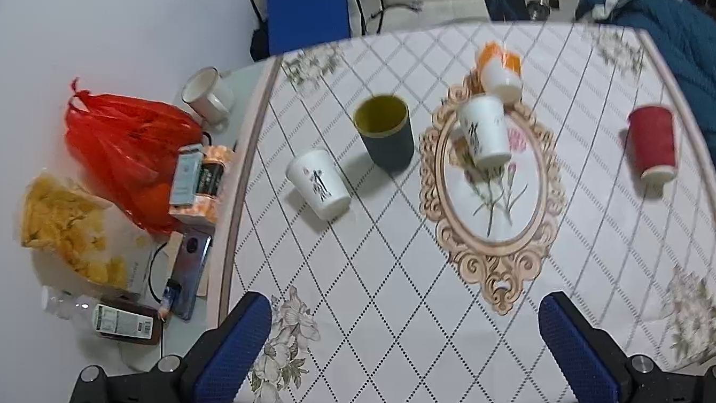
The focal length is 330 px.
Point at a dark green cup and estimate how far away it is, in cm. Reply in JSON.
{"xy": [381, 120], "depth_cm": 42.8}
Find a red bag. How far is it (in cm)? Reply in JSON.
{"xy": [126, 142], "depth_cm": 40.5}
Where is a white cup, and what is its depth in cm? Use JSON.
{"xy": [206, 91], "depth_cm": 51.5}
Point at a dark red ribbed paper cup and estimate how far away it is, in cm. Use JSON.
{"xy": [651, 123], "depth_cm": 37.6}
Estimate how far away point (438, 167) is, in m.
0.471
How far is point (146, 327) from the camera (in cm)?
39.1
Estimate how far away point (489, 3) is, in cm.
141.4
